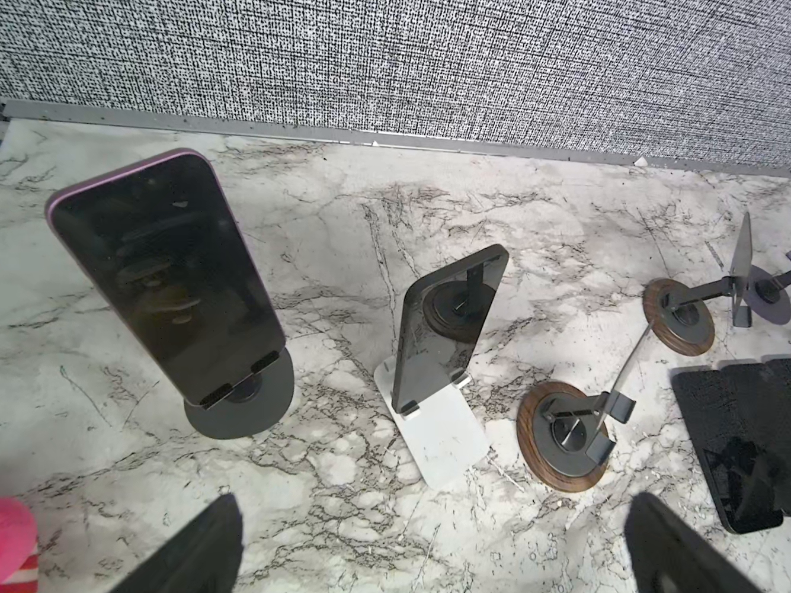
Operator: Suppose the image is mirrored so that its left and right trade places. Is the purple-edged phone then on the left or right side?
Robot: Right.
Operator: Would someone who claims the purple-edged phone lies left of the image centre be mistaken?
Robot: No.
